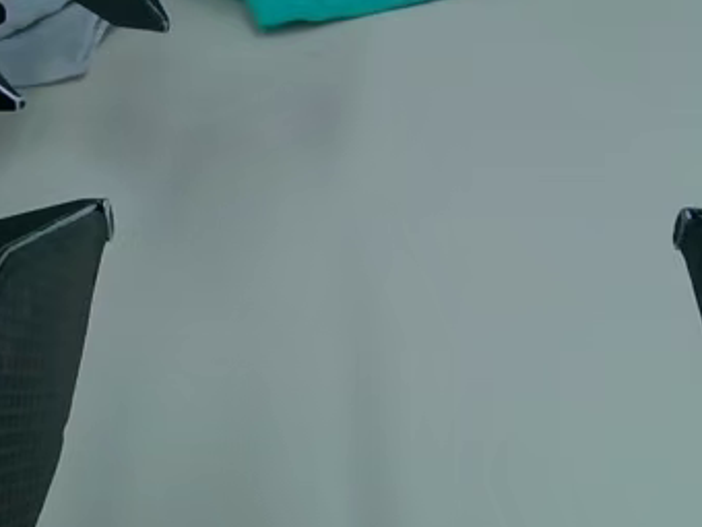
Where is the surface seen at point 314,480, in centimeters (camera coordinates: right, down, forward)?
(-1.2, 6.8, 26.4)

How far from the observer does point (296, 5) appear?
46.4cm

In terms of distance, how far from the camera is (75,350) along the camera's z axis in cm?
9.3

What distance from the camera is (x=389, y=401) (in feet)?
0.92

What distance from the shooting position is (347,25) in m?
0.47

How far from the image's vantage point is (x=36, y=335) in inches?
3.09

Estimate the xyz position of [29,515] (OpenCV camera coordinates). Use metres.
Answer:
(-0.030, 0.024, 0.078)

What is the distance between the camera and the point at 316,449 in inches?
10.69

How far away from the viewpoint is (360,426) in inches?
10.84

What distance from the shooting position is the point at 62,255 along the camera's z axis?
87 mm

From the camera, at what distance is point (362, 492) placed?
0.26 metres
